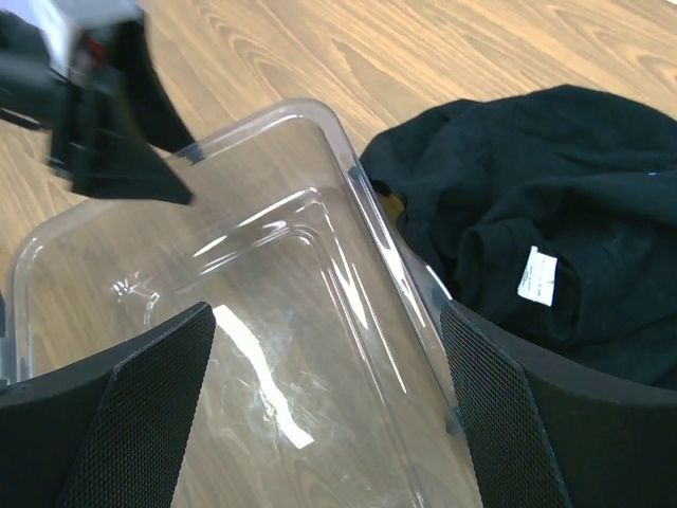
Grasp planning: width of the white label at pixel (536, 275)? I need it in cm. 1.6 cm.
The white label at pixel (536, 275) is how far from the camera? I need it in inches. 8.8 in.
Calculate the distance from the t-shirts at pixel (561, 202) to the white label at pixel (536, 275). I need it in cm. 6.1 cm.
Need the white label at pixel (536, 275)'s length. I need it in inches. 1.0 in.
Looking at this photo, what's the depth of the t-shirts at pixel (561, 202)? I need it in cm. 25.4 cm.
